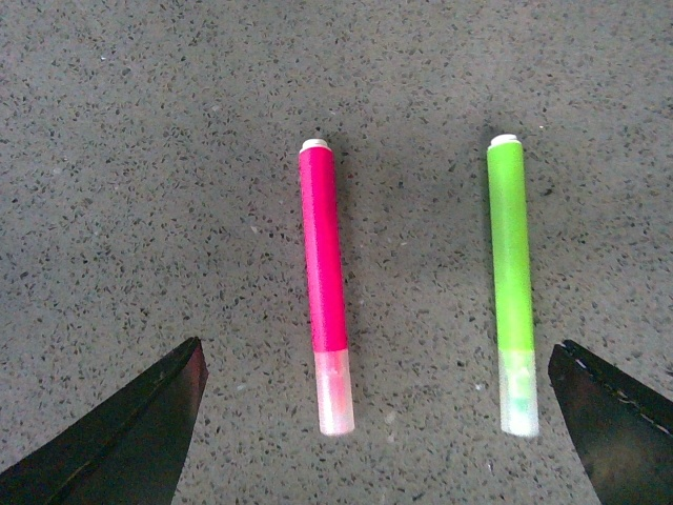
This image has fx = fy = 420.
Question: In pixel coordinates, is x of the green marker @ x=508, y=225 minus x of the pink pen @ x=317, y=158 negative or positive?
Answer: positive

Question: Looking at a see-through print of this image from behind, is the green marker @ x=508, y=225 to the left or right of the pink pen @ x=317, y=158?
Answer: left

